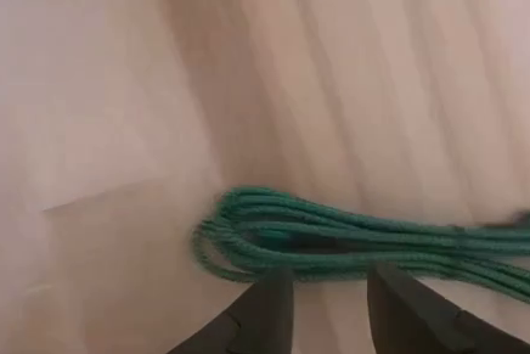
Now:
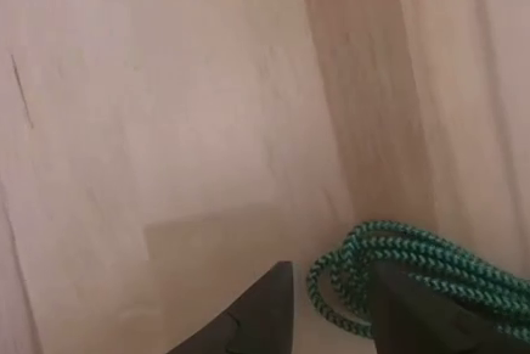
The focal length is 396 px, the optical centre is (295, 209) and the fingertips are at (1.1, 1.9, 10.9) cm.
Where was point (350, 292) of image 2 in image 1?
[226, 245]
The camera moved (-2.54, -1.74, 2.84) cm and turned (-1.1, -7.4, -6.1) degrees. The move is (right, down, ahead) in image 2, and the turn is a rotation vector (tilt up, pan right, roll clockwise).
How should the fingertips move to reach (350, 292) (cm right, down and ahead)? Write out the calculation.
Match in image 1: (226, 245)
Lens distortion: small
With the camera's turn undone = (226, 245) rotated by (1.1, 7.4, 6.1) degrees = (275, 232)
Disparity in x = 275 − 350 = -75 px
Pixels from centre = 275 − 295 = -20 px
Depth = (focal length × move right − pixels from centre × move ahead) / disparity = (396 × (-2.54) − (-20) × 2.84) / (-75) = (-1005.84 − (-56.8)) / (-75) = -949.04 / (-75) = 12.7 cm
Right of the camera = (x − centre x) × depth / focal length = (350 − 295) × 12.7 / 396 = 1.8 cm
Down from the camera = (y − centre y) × depth / focal length = (292 − 209) × 12.7 / 396 = 2.7 cm
From the fingertips = (right, down, depth) − fingertips = (1.8, 2.7, 12.7) − (1.1, 1.9, 10.9) = (0.7, 0.8, 1.8) cm
Between the fingers? maybe
